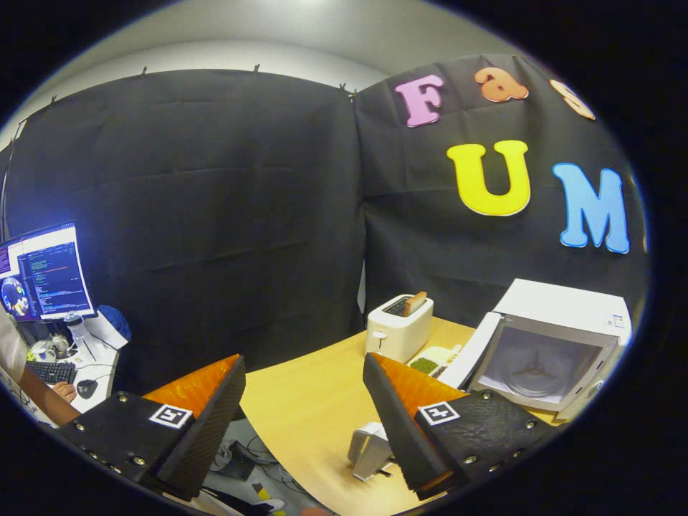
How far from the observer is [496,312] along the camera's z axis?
0.367m

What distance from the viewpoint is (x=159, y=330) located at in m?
0.629

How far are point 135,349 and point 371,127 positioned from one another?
164.3 centimetres

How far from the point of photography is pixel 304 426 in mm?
363

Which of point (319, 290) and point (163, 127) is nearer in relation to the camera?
point (163, 127)

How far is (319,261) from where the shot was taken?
1015mm

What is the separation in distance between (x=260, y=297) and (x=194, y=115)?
3.004 ft

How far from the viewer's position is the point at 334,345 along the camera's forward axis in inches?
27.54

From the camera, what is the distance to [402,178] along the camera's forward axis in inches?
40.09

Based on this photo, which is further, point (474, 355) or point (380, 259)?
point (380, 259)

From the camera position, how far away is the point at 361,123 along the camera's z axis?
1.134m

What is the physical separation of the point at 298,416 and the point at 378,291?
0.881 meters

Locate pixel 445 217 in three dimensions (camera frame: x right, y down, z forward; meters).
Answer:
(0.419, -0.189, 0.887)

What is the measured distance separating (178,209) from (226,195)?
0.620ft

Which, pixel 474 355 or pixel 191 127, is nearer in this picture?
pixel 474 355

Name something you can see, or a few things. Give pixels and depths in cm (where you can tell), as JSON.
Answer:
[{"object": "table", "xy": [306, 409], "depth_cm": 41.8}, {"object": "microwave", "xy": [546, 343]}, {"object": "toaster", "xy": [400, 327], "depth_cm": 54.4}, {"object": "small plate", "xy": [435, 355], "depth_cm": 59.5}, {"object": "monitor", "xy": [43, 273]}]

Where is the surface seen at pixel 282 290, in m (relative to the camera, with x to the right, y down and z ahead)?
(-0.248, 0.153, 0.927)

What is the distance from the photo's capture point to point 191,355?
0.709 m
